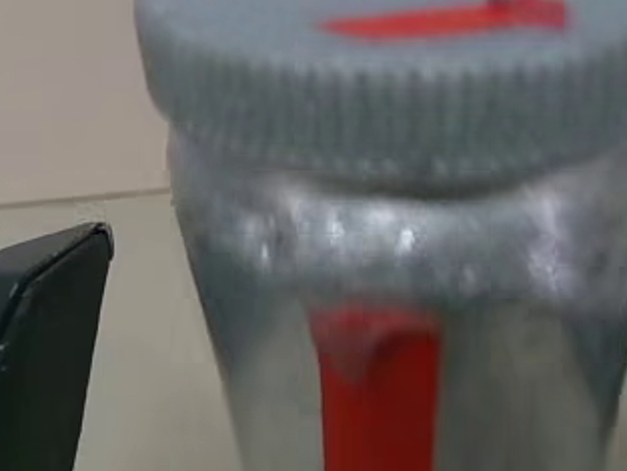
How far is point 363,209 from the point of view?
61mm

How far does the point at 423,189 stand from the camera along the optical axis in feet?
0.201

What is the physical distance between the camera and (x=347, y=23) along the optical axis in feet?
0.197

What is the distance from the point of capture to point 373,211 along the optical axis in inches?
2.40

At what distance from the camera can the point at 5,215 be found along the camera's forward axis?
0.793 feet

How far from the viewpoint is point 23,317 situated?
0.232 feet

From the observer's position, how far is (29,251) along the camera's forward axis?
84 millimetres

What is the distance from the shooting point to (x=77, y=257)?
8.7cm

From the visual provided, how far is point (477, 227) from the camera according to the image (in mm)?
65
